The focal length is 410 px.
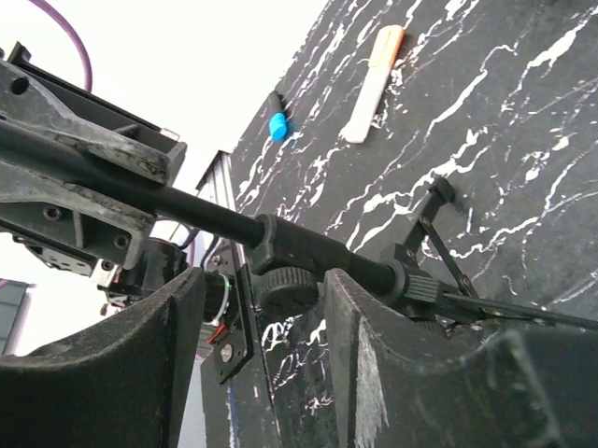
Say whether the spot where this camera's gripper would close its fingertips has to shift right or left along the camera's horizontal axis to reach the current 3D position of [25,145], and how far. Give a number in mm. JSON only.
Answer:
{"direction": "left", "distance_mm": 60}

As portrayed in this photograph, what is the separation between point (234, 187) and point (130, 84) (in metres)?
0.219

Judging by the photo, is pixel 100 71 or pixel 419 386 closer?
pixel 419 386

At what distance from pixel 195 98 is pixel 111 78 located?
0.124m

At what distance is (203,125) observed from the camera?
66.6 cm

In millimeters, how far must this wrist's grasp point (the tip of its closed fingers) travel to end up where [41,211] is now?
98

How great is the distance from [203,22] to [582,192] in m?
0.524

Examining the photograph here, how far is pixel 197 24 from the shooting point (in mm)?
567

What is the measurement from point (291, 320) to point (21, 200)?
0.946ft

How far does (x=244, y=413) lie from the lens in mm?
404

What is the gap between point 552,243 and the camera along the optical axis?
22.2 centimetres

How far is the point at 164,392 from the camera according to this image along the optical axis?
8.7cm

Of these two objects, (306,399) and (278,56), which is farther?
(278,56)

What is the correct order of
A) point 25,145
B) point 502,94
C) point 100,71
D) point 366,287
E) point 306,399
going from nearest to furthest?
1. point 25,145
2. point 366,287
3. point 502,94
4. point 306,399
5. point 100,71

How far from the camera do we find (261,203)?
52.8 centimetres

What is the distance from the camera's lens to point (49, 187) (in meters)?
0.122

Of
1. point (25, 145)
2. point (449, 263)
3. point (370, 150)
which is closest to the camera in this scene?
point (25, 145)

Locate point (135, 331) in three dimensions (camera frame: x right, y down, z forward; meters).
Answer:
(-0.034, 0.022, 0.082)

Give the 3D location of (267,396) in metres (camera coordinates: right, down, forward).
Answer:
(-0.030, 0.165, 0.384)

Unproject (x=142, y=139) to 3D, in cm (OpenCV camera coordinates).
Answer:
(-6.6, -3.6, 16.8)

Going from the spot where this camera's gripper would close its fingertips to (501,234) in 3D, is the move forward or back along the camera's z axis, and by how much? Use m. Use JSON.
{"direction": "forward", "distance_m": 0.099}

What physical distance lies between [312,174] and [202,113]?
29.2 centimetres

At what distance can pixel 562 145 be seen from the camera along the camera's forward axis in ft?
0.774

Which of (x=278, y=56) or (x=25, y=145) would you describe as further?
(x=278, y=56)

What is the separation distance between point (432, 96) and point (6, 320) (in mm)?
2110

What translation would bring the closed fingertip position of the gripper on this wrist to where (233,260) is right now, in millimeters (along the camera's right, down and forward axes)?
(-73, 29, 378)

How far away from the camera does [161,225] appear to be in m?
0.755
